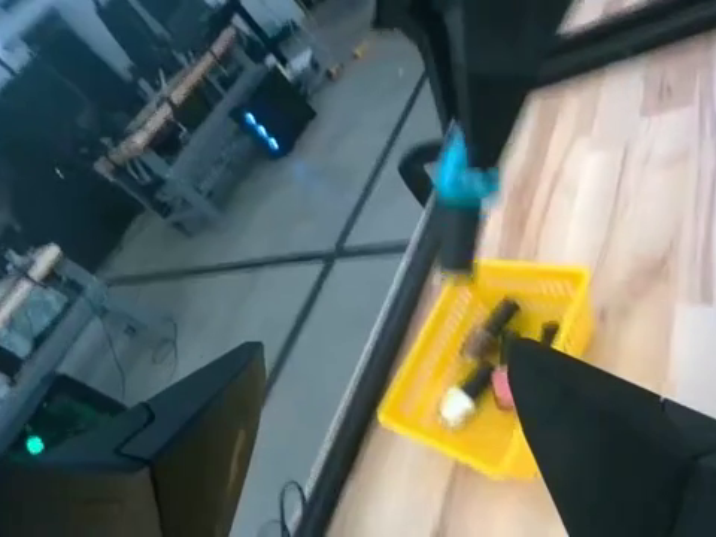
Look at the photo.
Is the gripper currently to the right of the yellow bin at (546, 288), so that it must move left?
no
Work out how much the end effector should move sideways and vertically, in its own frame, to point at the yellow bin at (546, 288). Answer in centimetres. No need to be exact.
right: 14 centimetres and down: 8 centimetres
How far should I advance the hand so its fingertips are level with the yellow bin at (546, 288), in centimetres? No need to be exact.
24 centimetres
